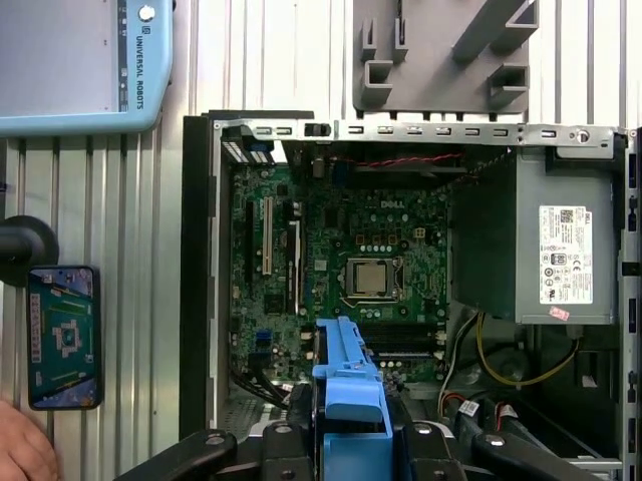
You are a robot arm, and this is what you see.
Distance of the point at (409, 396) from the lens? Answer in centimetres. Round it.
approx. 45 centimetres
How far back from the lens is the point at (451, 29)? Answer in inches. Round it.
approx. 18 inches
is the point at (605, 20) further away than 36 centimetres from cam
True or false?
true
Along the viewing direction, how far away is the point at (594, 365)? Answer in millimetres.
approx. 314 millimetres
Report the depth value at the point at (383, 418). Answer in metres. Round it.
approx. 0.12 metres
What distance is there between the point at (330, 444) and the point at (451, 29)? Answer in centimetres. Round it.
approx. 49 centimetres
